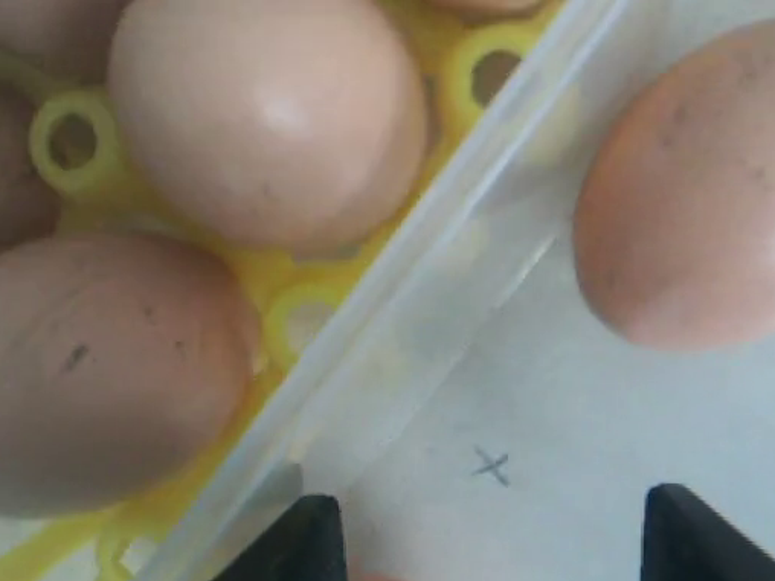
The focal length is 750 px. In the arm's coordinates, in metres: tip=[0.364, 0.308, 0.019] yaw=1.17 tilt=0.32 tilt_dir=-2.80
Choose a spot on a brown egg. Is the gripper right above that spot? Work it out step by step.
Brown egg: at (749, 183)
Spot straight below the gripper: (526, 473)
Error right in the picture ≈ 0.035 m
Error up in the picture ≈ 0.057 m
Picture right, in the arm's axes = (cos(yaw), sin(yaw)) = (cos(1.17), sin(1.17)) = (0.390, 0.921)
Picture up, in the arm's axes = (-sin(yaw), cos(yaw)) = (-0.921, 0.390)
Move = error right × picture right + error up × picture up = 0.035 × (0.390, 0.921) + 0.057 × (-0.921, 0.390) = (-0.039, 0.054) m
New position = tip + move = (0.364, 0.308) + (-0.039, 0.054) = (0.325, 0.362) m
Length of the move = √((-0.039)² + 0.054²) = 0.067 m
Lined up (within 0.02 m)? 0.067 ≥ 0.02, so no
